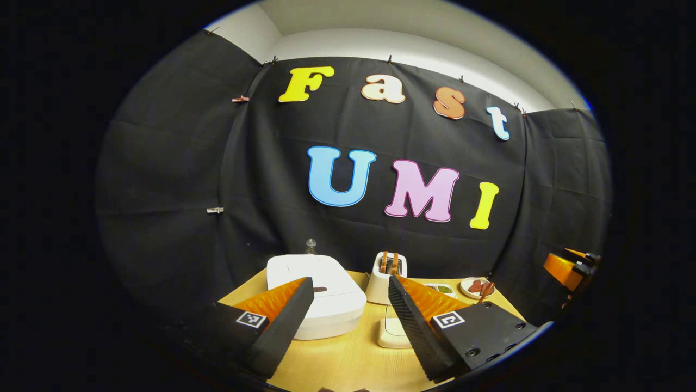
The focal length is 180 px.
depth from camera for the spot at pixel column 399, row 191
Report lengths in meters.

0.782 m.

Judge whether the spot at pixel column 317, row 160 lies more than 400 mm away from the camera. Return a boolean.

True

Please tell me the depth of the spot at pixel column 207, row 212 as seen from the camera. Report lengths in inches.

26.5 in.

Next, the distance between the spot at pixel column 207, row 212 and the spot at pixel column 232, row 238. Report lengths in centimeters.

22.1 cm.

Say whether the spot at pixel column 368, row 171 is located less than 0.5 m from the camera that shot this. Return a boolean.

False

